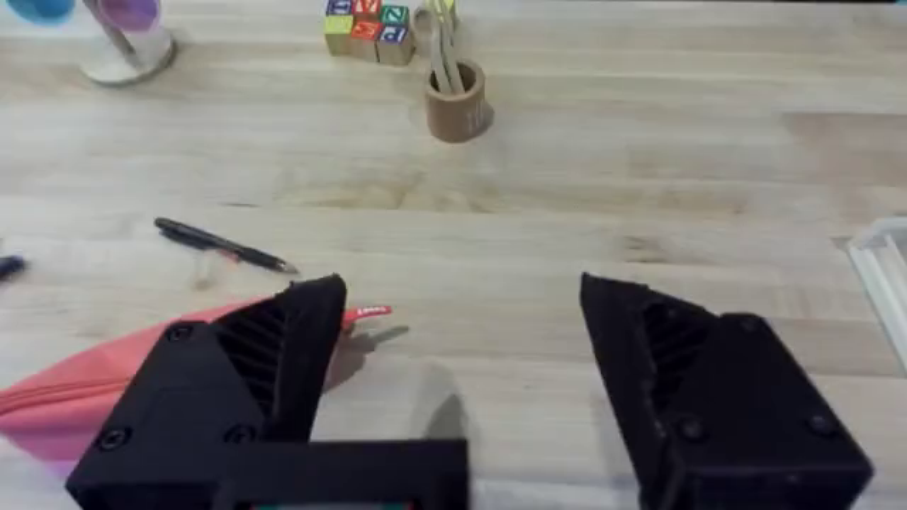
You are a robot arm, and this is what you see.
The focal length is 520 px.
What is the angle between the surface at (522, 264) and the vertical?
90 degrees
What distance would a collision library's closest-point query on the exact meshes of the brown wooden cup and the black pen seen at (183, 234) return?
18.3 cm
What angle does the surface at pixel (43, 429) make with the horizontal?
70 degrees
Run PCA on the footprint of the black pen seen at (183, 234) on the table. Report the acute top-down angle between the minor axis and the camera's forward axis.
20 degrees
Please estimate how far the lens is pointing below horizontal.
61 degrees
